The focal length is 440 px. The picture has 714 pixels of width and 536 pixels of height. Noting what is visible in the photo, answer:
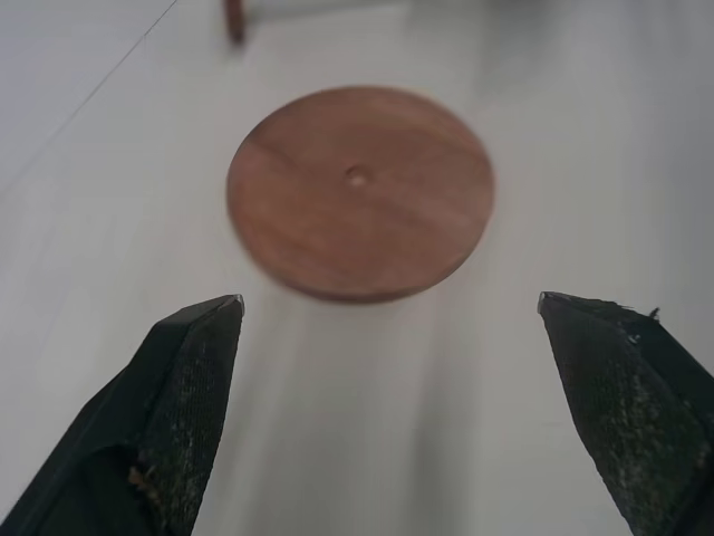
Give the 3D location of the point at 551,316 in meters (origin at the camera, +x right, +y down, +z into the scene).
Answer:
(0.043, 0.010, 0.097)

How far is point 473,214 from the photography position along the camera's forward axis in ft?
0.721

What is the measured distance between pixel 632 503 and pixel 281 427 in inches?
5.42

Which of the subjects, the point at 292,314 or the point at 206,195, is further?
the point at 206,195

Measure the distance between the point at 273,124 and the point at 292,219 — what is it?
0.229ft

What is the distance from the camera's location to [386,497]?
170 mm

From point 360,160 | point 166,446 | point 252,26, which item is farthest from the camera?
point 252,26

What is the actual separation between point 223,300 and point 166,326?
20 mm

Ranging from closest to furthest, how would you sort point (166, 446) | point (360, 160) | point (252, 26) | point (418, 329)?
point (166, 446), point (418, 329), point (360, 160), point (252, 26)

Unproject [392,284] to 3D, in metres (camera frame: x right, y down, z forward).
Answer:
(0.016, 0.006, 0.203)

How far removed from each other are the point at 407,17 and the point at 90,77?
8.98 inches

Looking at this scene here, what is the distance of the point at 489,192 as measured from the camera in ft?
0.742

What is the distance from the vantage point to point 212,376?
8.1cm

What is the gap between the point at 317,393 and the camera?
0.624 ft

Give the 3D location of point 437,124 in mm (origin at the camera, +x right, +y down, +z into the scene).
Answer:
(46, -83, 251)

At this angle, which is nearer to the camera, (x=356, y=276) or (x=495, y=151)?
(x=356, y=276)

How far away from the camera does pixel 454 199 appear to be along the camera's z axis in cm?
22.5

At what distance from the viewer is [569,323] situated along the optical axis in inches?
3.48

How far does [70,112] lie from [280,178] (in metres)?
0.165

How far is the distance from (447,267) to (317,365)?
0.075m

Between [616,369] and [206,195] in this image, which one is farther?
[206,195]

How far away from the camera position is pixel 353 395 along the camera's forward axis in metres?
0.190

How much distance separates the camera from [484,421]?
0.596 feet
